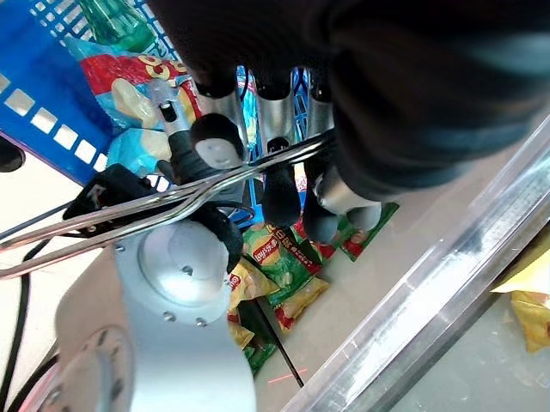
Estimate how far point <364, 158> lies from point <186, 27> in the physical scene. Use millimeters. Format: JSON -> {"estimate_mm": 54}
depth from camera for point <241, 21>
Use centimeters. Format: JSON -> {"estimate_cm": 6.0}
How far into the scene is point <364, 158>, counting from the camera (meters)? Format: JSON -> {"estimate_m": 0.071}
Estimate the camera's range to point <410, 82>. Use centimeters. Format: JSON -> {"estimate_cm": 5.0}
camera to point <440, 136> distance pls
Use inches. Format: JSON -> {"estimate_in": 2.2}
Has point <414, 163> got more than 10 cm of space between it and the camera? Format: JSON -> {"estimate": false}
